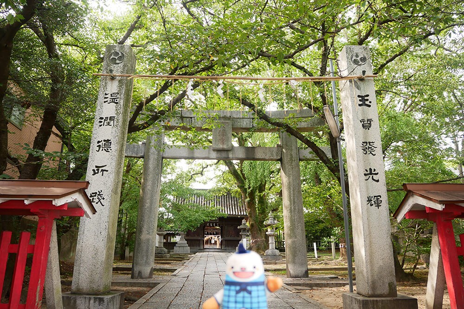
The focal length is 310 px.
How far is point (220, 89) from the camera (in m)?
5.777
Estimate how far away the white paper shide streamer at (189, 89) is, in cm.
594.5
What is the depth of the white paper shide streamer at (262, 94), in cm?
572.3
